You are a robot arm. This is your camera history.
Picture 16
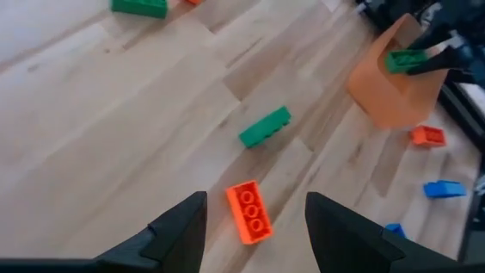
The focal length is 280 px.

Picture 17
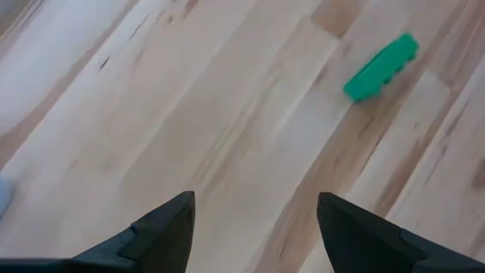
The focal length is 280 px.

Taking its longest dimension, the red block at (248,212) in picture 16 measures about 68 mm.
